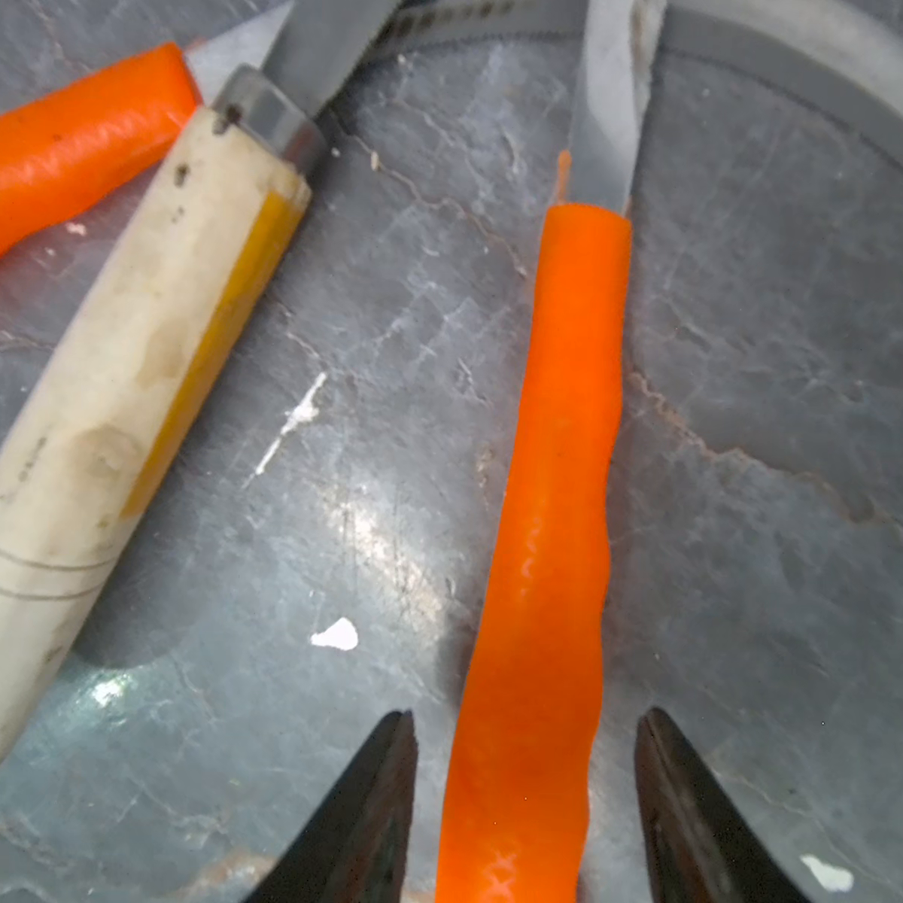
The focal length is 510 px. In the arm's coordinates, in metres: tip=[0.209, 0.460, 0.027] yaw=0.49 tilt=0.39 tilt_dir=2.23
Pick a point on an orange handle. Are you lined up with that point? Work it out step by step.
Orange handle: at (516, 801)
Where the gripper would land: (529, 739)
Error right in the picture ≈ -0.001 m
Error up in the picture ≈ -0.006 m
Picture right, in the arm's axes = (cos(yaw), sin(yaw)) = (cos(0.49), sin(0.49)) = (0.882, 0.471)
Picture up, in the arm's axes = (-sin(yaw), cos(yaw)) = (-0.471, 0.882)
Move = error right · picture right + error up · picture up = -0.001 · (0.882, 0.471) + (-0.006) · (-0.471, 0.882) = (0.002, -0.006) m
New position = tip + move = (0.209, 0.460) + (0.002, -0.006) = (0.211, 0.454) m
Distance to move = √(0.002² + (-0.006)²) = 0.006 m
Lined up (within 0.02 m)? 0.006 < 0.02, so yes
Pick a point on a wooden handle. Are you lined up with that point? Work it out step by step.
Wooden handle: at (69, 484)
Where the gripper would land: (529, 739)
Error right in the picture ≈ -0.078 m
Error up in the picture ≈ 0.045 m
Picture right, in the arm's axes = (cos(yaw), sin(yaw)) = (cos(0.49), sin(0.49)) = (0.882, 0.471)
Picture up, in the arm's axes = (-sin(yaw), cos(yaw)) = (-0.471, 0.882)
Move = error right · picture right + error up · picture up = -0.078 · (0.882, 0.471) + 0.045 · (-0.471, 0.882) = (-0.090, 0.003) m
New position = tip + move = (0.209, 0.460) + (-0.090, 0.003) = (0.119, 0.463) m
Distance to move = √((-0.090)² + 0.003²) = 0.090 m
Lined up (within 0.02 m)? 0.090 ≥ 0.02, so no
